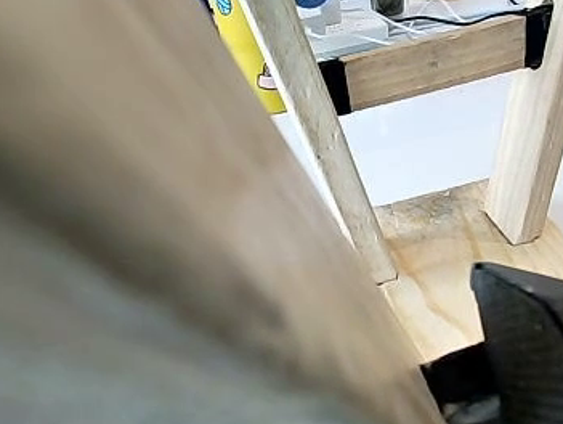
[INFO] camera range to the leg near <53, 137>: 1.6 in
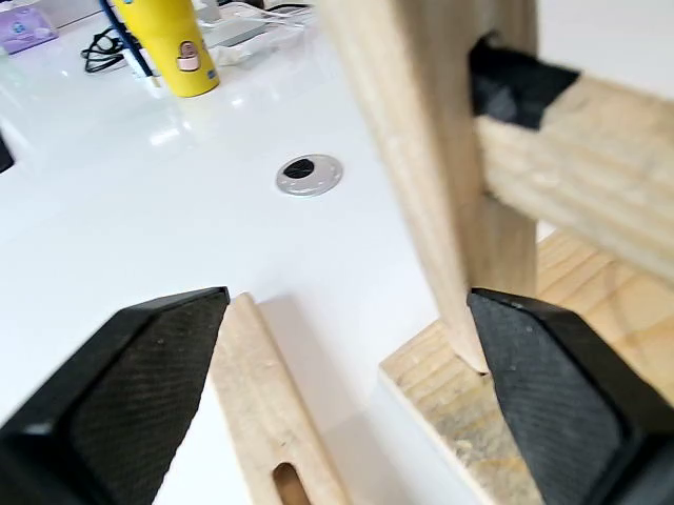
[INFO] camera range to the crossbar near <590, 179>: 2.4 in
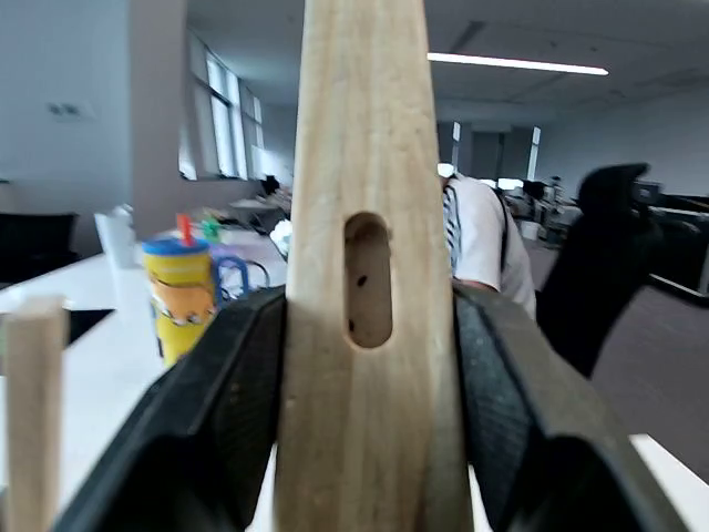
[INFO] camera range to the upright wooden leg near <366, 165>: 3.4 in
